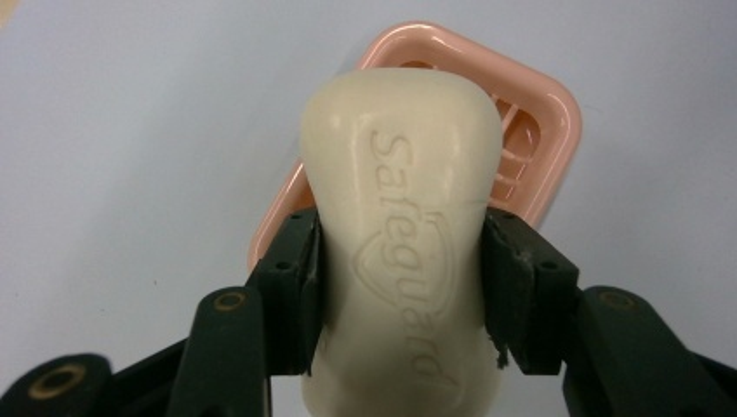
Depth of the pink soap dish @ 537,129 from the viewer? No need to be exact.
15 centimeters
Which is the more faraway one, point 690,391 or point 489,360?
Point 489,360
What is the depth value of point 520,80? No need to be exact.
14 centimeters
Which is nearer to the camera, would you say: point 280,155 or point 430,188?
Point 430,188
